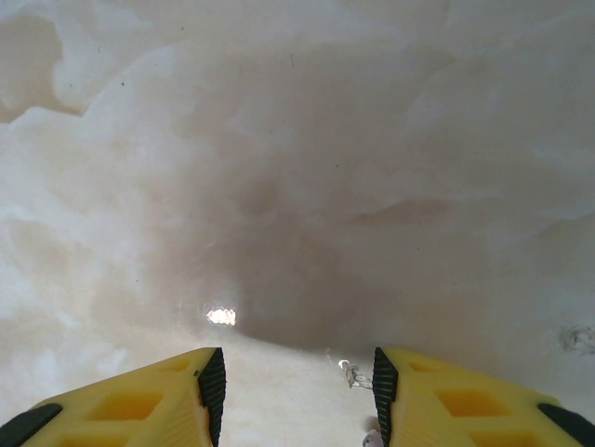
Input: Quick one: depth of the spot at (451, 216)?
(A) 3 inches
(B) 6 inches
Output: (A)
Input: Estimate how far from the lens the pale marble tabletop located at (280, 140) is. Roughly is fine.
Output: 3 inches
Input: Camera distance of the spot at (487, 264)?
(A) 6 inches
(B) 3 inches
(C) 1 inch
(D) 2 inches
Output: (B)
